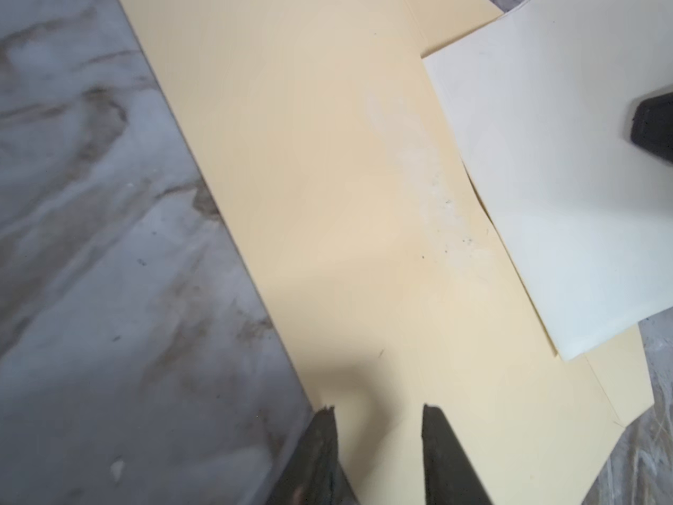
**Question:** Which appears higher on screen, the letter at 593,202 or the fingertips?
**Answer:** The letter at 593,202.

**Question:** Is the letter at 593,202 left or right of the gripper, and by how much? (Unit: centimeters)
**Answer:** 8.8 centimeters to the right.

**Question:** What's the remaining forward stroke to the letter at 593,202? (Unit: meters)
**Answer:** About 0.070 meters.

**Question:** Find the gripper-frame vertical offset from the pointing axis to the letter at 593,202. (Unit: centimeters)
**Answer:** 3.3 centimeters up.

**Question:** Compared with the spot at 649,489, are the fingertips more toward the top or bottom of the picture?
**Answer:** Top.

